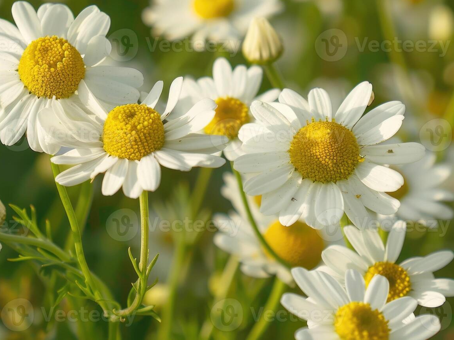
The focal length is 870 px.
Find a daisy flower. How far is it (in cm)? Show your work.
Pixel: (324, 157)
Endpoints: (236, 159), (423, 155)
Span in the image = √((423 - 236)² + (159 - 155)²) = 187 px
Actual span ≈ 2.2 cm
Depth = focal length · actual span / span in the image = 870 · 2.2 / 187 = 10.2 cm
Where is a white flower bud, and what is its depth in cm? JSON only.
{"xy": [261, 43], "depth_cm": 12.0}
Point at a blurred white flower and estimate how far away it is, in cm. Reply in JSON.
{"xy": [210, 4], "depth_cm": 15.6}
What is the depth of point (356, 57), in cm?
18.3
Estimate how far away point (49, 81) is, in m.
0.105
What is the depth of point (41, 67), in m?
0.105
